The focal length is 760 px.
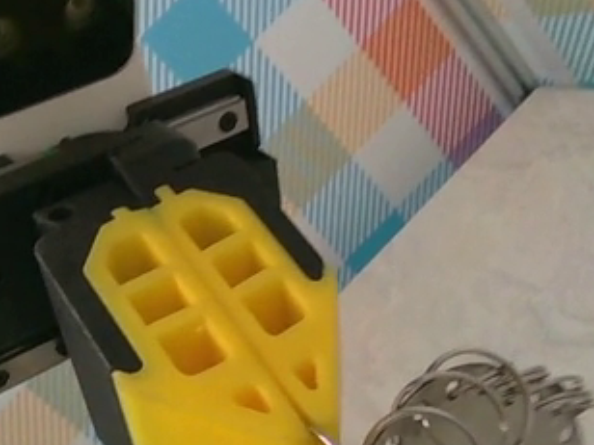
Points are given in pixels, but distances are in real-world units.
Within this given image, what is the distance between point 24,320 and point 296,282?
73mm

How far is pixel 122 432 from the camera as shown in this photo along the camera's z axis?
148mm

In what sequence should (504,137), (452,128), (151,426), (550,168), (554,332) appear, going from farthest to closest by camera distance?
(452,128), (504,137), (550,168), (554,332), (151,426)

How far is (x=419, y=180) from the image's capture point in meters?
0.93

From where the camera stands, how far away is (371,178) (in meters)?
0.90

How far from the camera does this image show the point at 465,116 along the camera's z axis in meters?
0.94

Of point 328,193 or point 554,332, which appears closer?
point 554,332

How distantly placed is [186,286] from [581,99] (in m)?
0.74

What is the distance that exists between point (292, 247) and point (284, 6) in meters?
0.70

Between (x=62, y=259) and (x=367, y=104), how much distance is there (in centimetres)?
75.3

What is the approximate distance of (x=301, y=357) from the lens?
0.474 ft

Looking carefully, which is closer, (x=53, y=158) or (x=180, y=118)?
(x=53, y=158)

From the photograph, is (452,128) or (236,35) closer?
(236,35)

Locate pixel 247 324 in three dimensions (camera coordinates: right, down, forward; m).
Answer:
(-0.010, 0.020, 0.147)

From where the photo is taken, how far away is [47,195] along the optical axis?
167 millimetres

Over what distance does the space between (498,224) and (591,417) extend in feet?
0.83

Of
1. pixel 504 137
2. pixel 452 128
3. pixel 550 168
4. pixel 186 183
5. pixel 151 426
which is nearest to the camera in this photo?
pixel 151 426

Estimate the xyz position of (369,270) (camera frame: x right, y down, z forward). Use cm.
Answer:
(7.5, 5.2, 83.3)

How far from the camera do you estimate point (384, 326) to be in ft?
2.44

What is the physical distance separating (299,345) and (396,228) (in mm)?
789

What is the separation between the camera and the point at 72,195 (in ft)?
0.55

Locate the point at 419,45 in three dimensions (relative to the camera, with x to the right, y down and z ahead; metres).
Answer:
(0.136, -0.201, 0.892)

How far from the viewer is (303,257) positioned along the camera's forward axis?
159 mm
